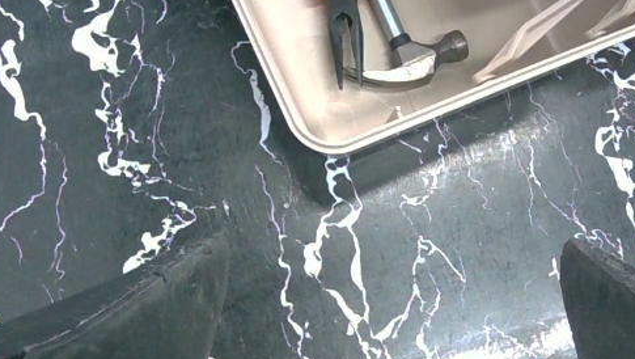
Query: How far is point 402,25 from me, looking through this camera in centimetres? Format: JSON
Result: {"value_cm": 36.5}
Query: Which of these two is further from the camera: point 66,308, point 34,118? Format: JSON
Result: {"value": "point 34,118"}
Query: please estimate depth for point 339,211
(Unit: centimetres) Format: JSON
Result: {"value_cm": 36.5}
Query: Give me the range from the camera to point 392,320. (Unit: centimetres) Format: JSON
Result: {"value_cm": 35.5}
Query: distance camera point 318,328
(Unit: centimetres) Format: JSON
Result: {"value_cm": 35.5}
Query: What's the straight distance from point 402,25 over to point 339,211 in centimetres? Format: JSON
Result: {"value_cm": 12.7}
